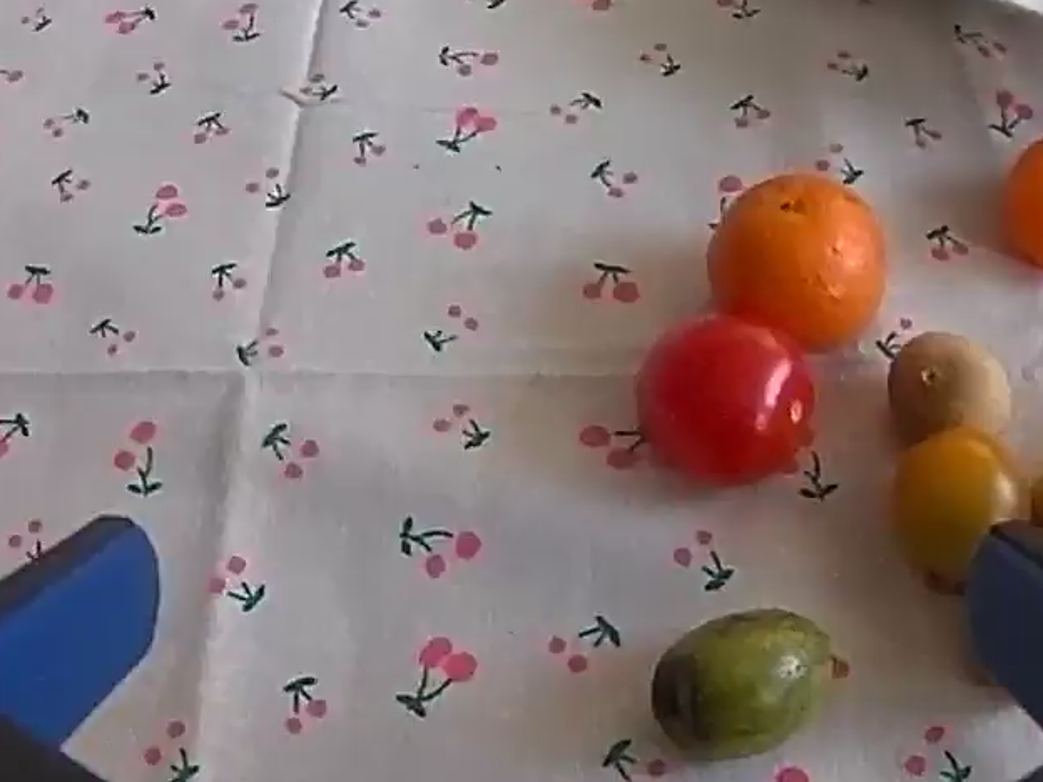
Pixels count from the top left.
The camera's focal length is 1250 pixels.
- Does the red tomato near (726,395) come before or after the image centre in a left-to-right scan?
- after
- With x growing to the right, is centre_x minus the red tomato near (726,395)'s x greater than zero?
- no
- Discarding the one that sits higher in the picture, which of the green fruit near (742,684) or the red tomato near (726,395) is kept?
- the green fruit
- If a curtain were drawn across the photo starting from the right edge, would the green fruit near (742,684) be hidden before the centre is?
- yes
